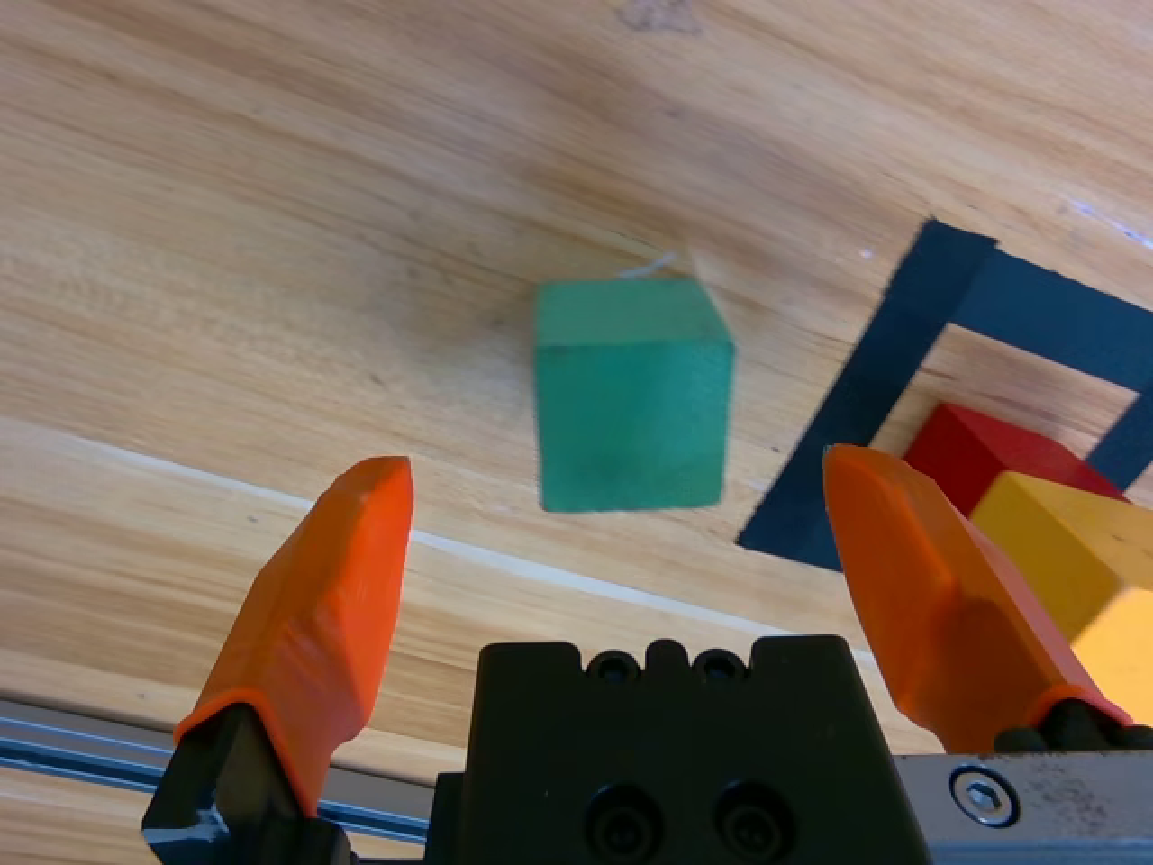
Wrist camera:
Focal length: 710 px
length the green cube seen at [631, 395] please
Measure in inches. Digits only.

2.2

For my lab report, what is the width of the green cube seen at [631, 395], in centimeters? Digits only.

3.9

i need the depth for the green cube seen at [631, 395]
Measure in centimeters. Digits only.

14.3

